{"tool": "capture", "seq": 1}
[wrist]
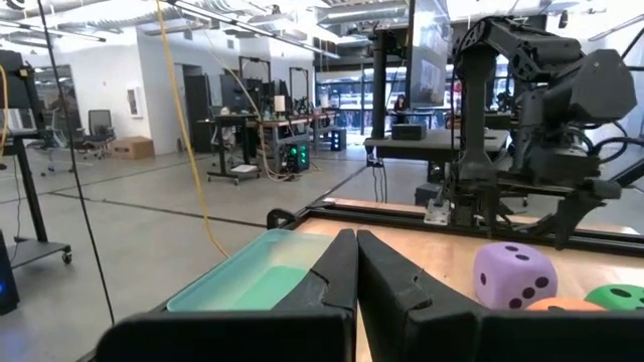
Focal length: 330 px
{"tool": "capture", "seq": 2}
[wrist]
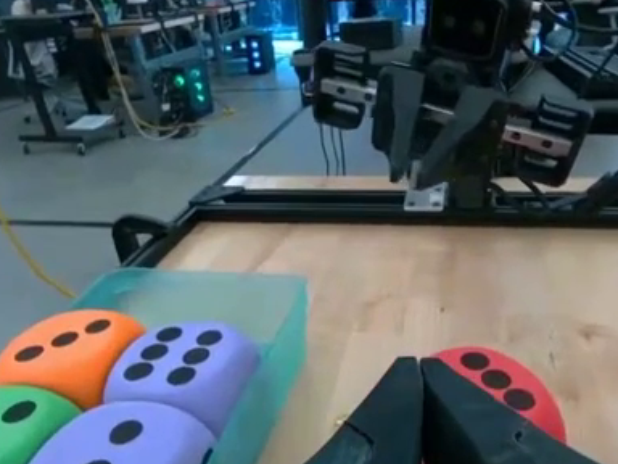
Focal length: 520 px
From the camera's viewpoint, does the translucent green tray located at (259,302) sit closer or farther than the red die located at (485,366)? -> Farther
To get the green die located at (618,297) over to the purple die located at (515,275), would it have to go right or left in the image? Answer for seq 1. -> Left
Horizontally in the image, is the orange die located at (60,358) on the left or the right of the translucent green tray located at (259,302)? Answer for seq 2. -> Left
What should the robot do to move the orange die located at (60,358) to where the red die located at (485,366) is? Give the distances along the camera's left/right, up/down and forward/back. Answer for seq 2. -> Right by 10.3 in / down by 0.0 in / back by 1.0 in
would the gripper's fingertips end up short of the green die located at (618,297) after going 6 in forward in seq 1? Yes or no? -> Yes
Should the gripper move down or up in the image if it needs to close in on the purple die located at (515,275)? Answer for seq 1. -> Down
